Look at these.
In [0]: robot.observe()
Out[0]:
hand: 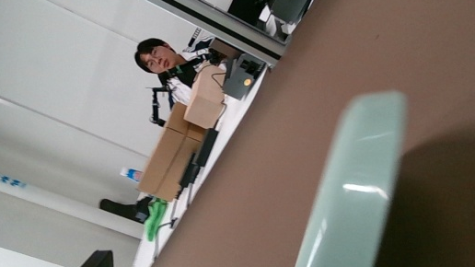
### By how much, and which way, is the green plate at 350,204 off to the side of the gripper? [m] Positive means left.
-0.052

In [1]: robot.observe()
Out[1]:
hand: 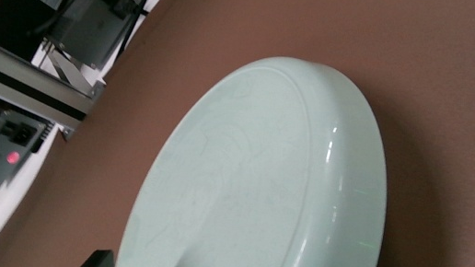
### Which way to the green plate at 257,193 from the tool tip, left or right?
right

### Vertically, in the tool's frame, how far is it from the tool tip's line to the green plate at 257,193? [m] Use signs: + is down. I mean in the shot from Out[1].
-0.040

